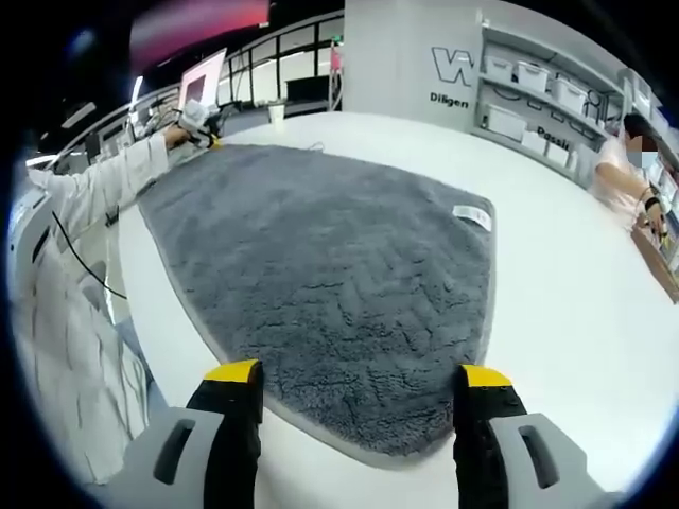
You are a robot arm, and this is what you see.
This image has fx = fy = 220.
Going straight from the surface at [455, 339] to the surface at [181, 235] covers 11.6 inches.
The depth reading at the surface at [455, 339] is 5.0 inches.
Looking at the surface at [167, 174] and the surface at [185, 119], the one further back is the surface at [167, 174].
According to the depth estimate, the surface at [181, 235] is 8.3 inches from the camera.
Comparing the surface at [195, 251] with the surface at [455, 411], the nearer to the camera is the surface at [455, 411].
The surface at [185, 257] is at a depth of 7.3 inches.
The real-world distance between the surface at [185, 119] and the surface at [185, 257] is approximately 18.7 inches.
